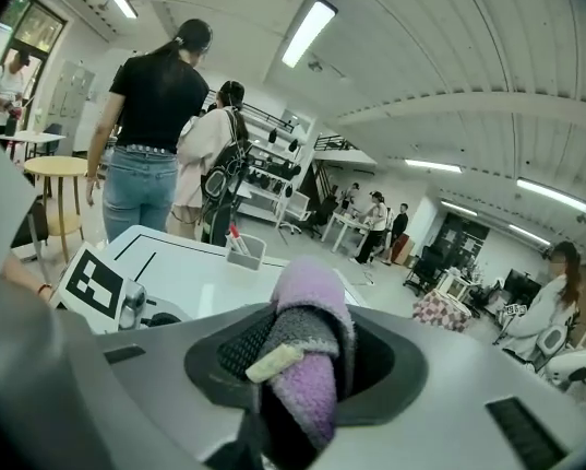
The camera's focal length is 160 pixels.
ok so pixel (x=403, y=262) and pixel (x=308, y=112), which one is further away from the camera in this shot pixel (x=403, y=262)
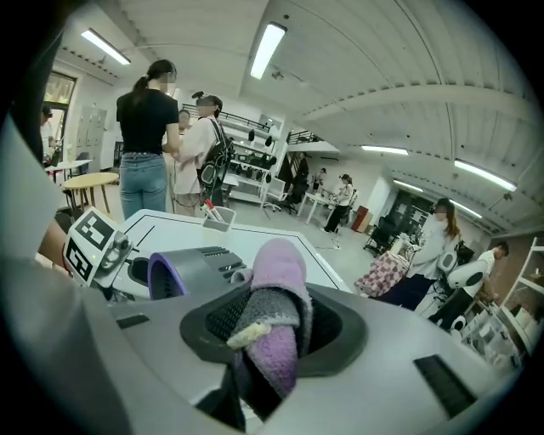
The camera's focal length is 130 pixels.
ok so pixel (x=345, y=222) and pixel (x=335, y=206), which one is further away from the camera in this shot pixel (x=345, y=222)
